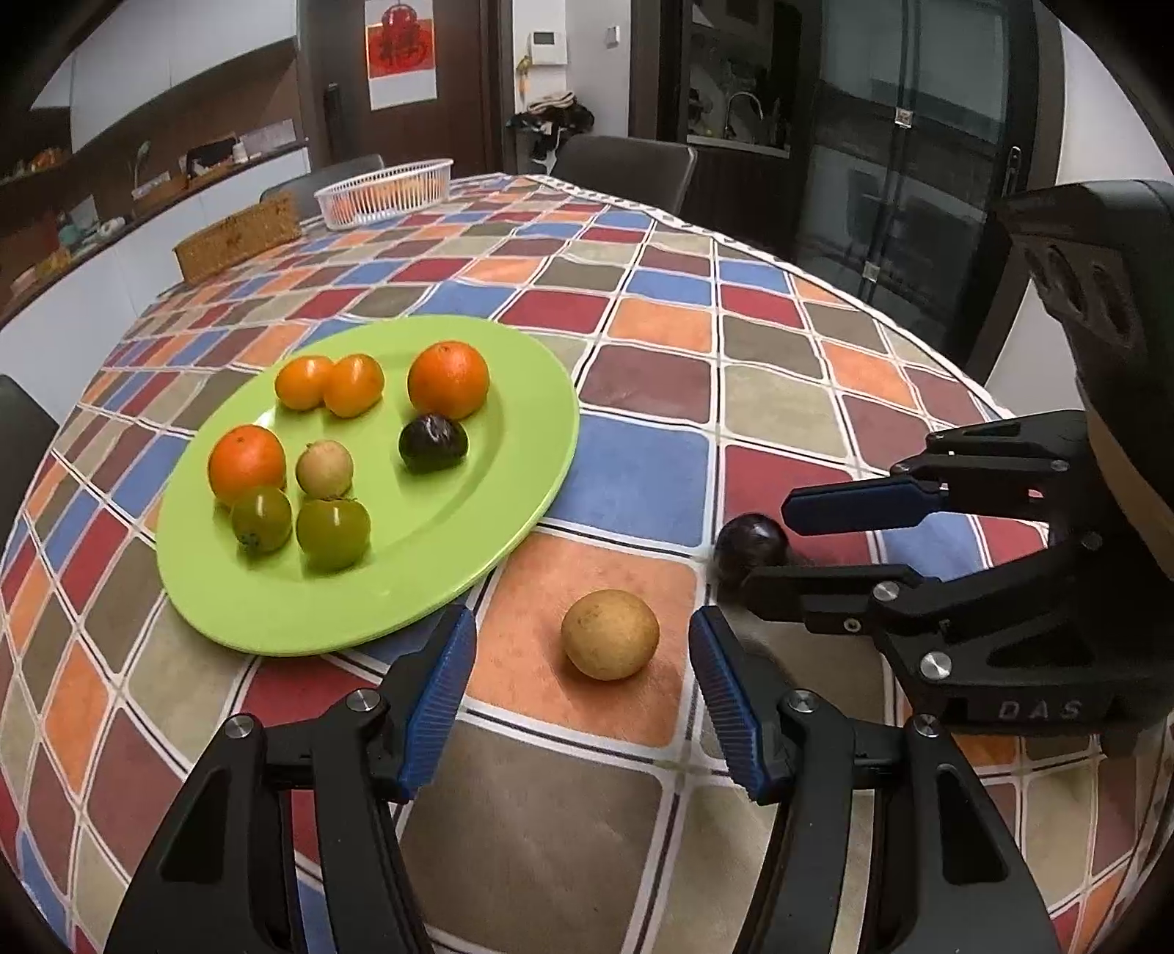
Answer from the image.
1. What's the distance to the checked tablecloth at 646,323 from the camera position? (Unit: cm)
Approximately 28.7 centimetres.
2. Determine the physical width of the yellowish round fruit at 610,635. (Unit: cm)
Approximately 2.9 centimetres.
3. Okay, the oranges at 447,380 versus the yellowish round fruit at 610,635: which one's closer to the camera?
The yellowish round fruit.
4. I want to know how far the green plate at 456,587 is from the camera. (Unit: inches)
Approximately 5.2 inches.
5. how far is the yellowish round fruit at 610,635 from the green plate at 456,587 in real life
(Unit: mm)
Approximately 49 millimetres.
